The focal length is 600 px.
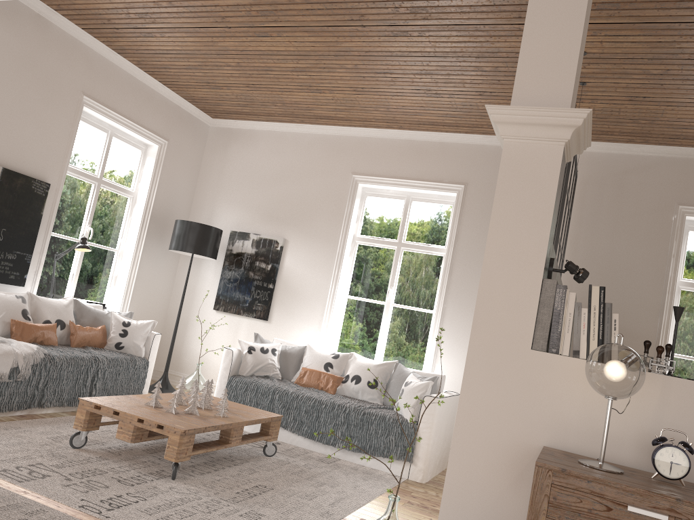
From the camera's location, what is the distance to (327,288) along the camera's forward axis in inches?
245

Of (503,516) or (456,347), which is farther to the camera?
(456,347)

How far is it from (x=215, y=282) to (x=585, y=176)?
400 centimetres

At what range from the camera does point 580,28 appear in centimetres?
237

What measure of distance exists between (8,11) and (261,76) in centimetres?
203

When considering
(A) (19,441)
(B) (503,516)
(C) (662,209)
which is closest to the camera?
(B) (503,516)

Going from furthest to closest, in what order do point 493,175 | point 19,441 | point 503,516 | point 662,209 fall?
1. point 493,175
2. point 662,209
3. point 19,441
4. point 503,516

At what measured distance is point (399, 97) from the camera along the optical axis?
17.5 ft

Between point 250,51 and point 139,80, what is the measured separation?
165cm

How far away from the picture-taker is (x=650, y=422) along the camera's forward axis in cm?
205

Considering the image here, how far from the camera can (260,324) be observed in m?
6.45

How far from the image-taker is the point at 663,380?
6.77ft

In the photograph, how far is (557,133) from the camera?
7.59 ft

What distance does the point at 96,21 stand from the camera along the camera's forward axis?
499 cm

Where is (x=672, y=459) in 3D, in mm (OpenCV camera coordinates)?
(1014, 621, 1871)

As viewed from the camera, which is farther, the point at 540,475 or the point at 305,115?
the point at 305,115

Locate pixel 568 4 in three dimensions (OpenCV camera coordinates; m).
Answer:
(0.89, -1.03, 2.41)

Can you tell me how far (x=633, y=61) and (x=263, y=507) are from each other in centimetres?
358

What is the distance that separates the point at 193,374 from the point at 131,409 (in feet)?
7.66

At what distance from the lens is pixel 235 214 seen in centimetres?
680

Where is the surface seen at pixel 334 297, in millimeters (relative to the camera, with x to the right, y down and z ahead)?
(-130, 389, 6216)

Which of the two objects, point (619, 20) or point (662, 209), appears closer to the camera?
point (619, 20)

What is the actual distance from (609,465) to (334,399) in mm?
3167
